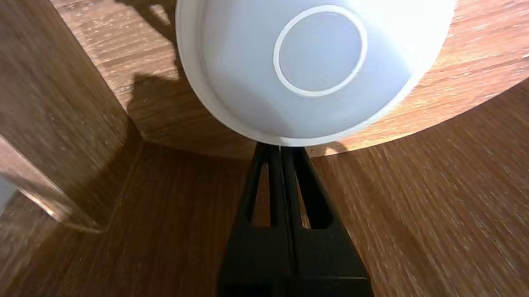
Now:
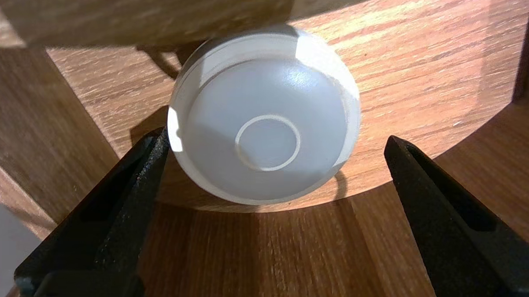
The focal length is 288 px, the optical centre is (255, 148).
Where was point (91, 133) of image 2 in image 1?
[70, 49]
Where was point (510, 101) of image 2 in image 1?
out of view
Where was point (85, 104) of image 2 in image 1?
[60, 10]
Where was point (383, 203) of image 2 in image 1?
[424, 150]
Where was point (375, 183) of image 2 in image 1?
[411, 129]
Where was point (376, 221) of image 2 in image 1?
[416, 171]
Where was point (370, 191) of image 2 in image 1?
[406, 138]
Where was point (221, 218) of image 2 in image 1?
[233, 165]
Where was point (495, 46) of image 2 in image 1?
out of view
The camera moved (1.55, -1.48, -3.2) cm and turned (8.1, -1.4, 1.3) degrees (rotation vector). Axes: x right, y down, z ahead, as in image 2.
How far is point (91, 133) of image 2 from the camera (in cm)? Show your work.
Match in image 1: (70, 49)
Lens distortion: small
With the camera's turn undone = (70, 49) rotated by (-8.1, 1.4, -1.3) degrees = (85, 98)
Parallax in y = 98 - 133 = -35 px
Pixels from centre = 98 - 148 = -50 px
Depth = (focal length * move down - pixels from centre * move ahead) / parallax = (288 * (-1.48) - (-50) * (-3.2)) / (-35) = (-426.24 - 160) / (-35) = -586.24 / (-35) = 16.7 cm
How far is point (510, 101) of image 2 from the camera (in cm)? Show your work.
Match in image 1: out of view, so can't triangulate
Estimated depth ≈ 17.5 cm
